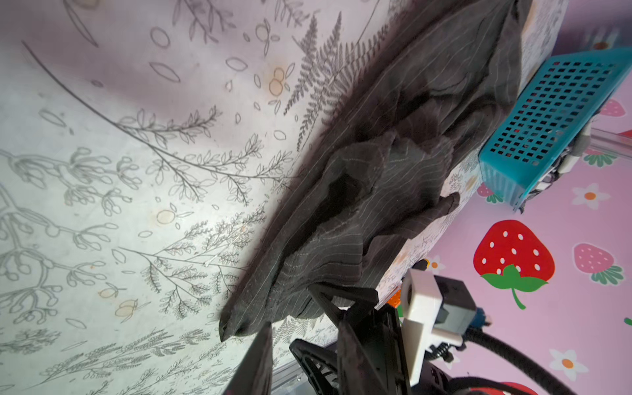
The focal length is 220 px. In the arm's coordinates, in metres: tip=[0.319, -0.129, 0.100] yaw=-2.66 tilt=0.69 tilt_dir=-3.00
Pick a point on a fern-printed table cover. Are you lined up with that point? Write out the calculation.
Fern-printed table cover: at (170, 106)
Where the gripper would land if it went straight down: (224, 215)
Gap right in the picture ≈ -0.010 m
Gap up in the picture ≈ 0.068 m
Picture right, in the arm's axes = (cos(yaw), sin(yaw)) = (cos(-2.66), sin(-2.66)) = (-0.886, -0.463)
Picture up, in the arm's axes = (-sin(yaw), cos(yaw)) = (0.463, -0.886)
Move = gap right × picture right + gap up × picture up = -0.010 × (-0.886, -0.463) + 0.068 × (0.463, -0.886) = (0.040, -0.056) m
New position = tip + move = (0.319, -0.129) + (0.040, -0.056) = (0.359, -0.185) m
Length of the move = √(0.040² + (-0.056)²) = 0.069 m
Lined up (within 0.02 m)? 0.069 ≥ 0.02, so no
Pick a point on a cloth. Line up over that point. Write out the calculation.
Cloth: at (470, 56)
Where the gripper would land if it went straight down: (224, 215)
Gap right in the picture ≈ 0.221 m
Gap up in the picture ≈ 0.073 m
Picture right, in the arm's axes = (cos(yaw), sin(yaw)) = (cos(-2.66), sin(-2.66)) = (-0.886, -0.463)
Picture up, in the arm's axes = (-sin(yaw), cos(yaw)) = (0.463, -0.886)
Move = gap right × picture right + gap up × picture up = 0.221 × (-0.886, -0.463) + 0.073 × (0.463, -0.886) = (-0.162, -0.167) m
New position = tip + move = (0.319, -0.129) + (-0.162, -0.167) = (0.157, -0.296) m
Length of the move = √((-0.162)² + (-0.167)²) = 0.233 m
Lined up before the move (within 0.02 m)? 0.233 ≥ 0.02, so no
